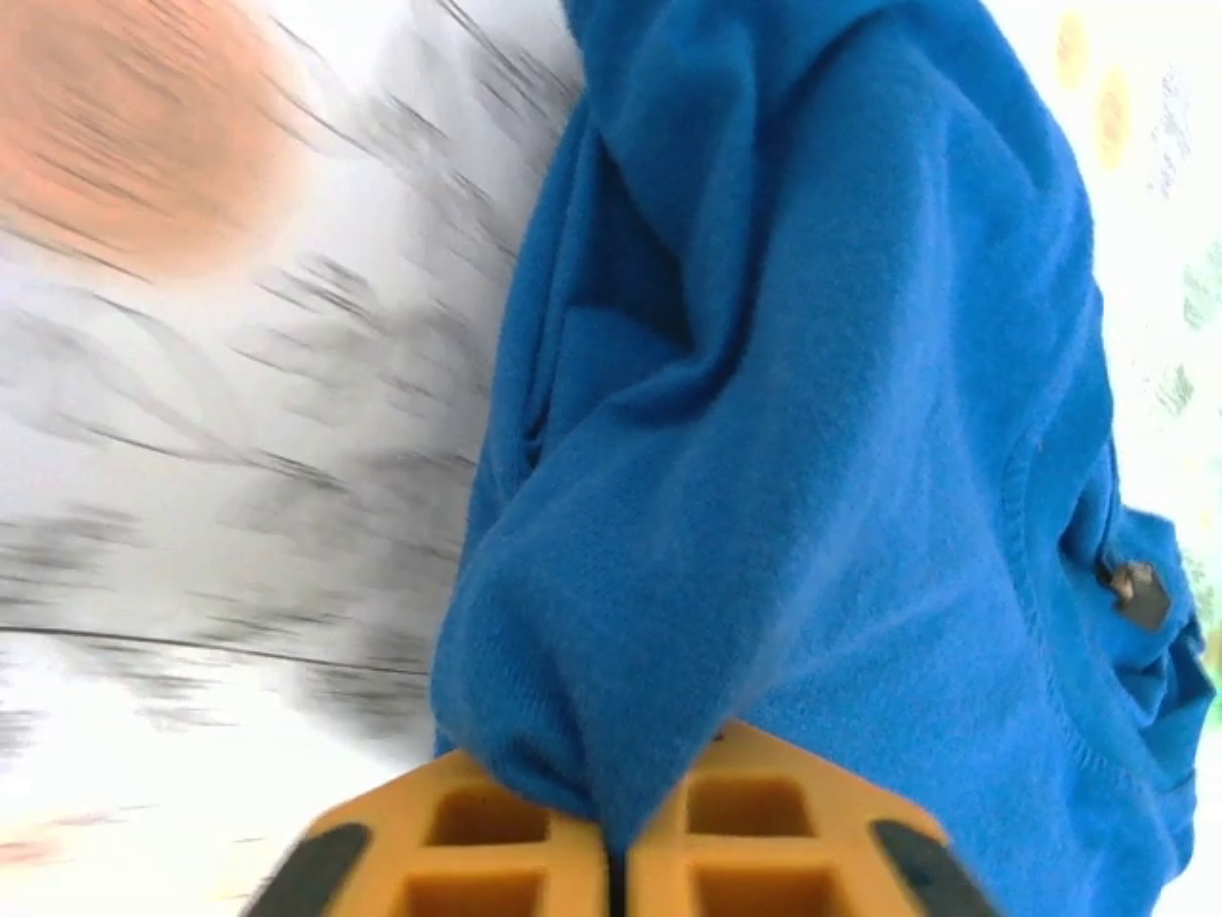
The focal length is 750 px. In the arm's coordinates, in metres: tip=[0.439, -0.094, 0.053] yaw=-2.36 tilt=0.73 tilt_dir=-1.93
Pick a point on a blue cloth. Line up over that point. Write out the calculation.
Blue cloth: at (795, 482)
Going straight down, the gripper lands at: (463, 639)
Error right in the image ≈ 0.002 m
Error up in the image ≈ 0.036 m
Image right, in the arm's axes = (cos(yaw), sin(yaw)) = (cos(-2.36), sin(-2.36)) = (-0.710, -0.704)
Image up, in the arm's axes = (-sin(yaw), cos(yaw)) = (0.704, -0.710)
Move = error right * image right + error up * image up = 0.002 * (-0.710, -0.704) + 0.036 * (0.704, -0.710) = (0.024, -0.027) m
Goal = tip + move = (0.439, -0.094) + (0.024, -0.027) = (0.463, -0.121) m
Length of the move = sqrt(0.024^2 + (-0.027)^2) = 0.036 m
Lined up to begin with (within 0.02 m)? 0.036 >= 0.02, so no
